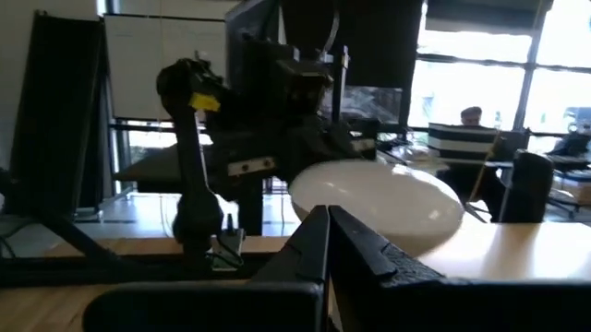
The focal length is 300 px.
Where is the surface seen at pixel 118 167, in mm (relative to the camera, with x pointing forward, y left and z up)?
(2822, 1732, -5)

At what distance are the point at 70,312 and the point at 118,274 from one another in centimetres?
9.1

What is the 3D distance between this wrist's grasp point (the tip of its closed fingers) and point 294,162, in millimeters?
146

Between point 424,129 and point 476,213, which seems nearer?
point 476,213

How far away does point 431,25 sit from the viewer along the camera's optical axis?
3220 mm

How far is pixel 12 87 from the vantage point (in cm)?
243.8

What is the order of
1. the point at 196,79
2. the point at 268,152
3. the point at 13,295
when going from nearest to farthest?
the point at 268,152
the point at 196,79
the point at 13,295

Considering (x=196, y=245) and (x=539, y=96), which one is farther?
(x=539, y=96)

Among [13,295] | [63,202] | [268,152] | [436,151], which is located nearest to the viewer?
[268,152]

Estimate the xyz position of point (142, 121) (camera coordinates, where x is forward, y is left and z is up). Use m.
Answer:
(2.679, 1.426, 0.411)

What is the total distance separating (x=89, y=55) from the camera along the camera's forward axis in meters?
2.44

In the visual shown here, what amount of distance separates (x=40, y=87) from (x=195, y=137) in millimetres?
2708

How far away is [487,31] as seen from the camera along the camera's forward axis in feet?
10.69

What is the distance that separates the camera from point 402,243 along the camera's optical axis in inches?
5.53

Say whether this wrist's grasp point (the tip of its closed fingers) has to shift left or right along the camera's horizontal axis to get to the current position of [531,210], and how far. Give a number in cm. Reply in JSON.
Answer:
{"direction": "right", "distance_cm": 81.8}

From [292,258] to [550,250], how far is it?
103.6 cm

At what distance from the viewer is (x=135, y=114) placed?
2.65 metres

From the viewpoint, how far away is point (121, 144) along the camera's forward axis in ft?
9.23

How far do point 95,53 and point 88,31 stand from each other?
0.19m

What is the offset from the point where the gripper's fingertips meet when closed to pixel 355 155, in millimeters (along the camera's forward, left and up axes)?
(144, -36, 28)

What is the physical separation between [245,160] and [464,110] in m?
3.23

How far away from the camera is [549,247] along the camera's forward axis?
32.74 inches

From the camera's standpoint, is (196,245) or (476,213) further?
(476,213)

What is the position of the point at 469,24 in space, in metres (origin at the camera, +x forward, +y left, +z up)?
(3.232, -1.834, 1.553)

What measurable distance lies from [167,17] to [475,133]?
2.56 m

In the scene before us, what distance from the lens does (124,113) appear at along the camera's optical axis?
2643mm

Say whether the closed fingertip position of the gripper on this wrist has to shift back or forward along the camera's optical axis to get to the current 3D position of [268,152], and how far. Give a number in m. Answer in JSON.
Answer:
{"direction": "forward", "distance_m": 0.152}
